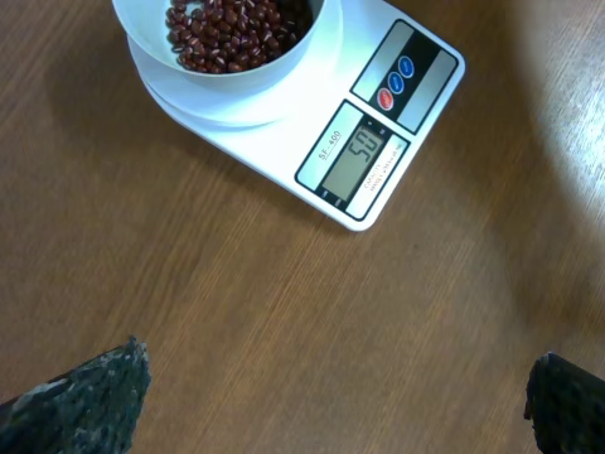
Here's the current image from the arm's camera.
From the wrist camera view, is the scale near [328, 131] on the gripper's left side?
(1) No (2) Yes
2
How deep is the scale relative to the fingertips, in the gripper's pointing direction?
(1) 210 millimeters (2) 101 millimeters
1
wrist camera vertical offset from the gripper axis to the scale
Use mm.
8 millimeters up
